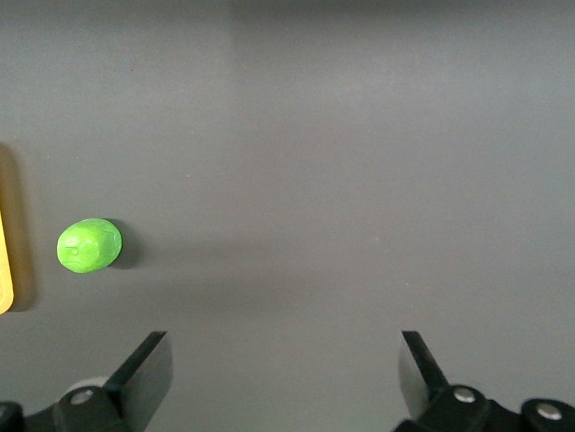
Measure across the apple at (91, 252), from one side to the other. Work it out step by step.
Real size ≈ 7.6 cm
Edges: (81, 220), (97, 270)
Apparent size = √((97 − 81)² + (270 − 220)²) = 52 px
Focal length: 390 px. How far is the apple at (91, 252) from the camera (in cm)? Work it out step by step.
Distance from the camera = focal length × real size / apparent size = 390 × 7.6 / 52 = 57.0 cm
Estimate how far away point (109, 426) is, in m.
0.090
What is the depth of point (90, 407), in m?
0.103
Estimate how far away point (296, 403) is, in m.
0.633
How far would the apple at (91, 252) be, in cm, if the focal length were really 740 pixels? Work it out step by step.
Distance from the camera = focal length × real size / apparent size = 740 × 7.6 / 52 = 108.2 cm
